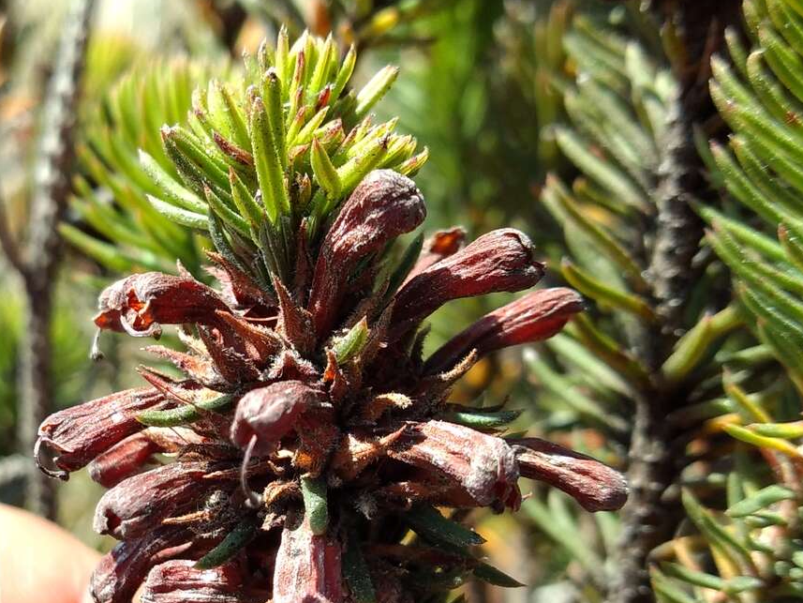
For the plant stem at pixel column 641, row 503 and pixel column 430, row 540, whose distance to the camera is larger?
The plant stem at pixel column 641, row 503.
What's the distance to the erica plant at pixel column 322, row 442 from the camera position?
11.2 centimetres.
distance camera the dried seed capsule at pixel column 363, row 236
10.9 centimetres.
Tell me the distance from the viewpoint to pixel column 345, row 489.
11.6 centimetres.
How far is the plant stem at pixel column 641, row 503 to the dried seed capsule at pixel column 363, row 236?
4.6 centimetres.
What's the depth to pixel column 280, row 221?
11.3 centimetres.
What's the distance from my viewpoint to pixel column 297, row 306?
11.4 centimetres.
